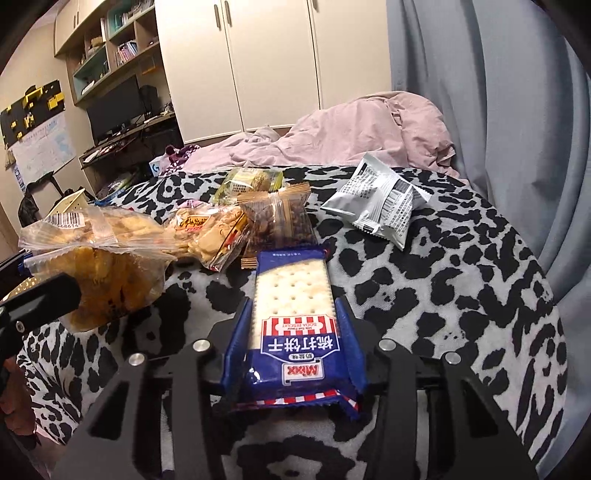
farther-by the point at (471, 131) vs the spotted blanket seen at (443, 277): 289 millimeters
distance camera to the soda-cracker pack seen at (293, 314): 116 millimeters
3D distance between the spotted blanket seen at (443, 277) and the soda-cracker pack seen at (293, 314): 122 millimeters
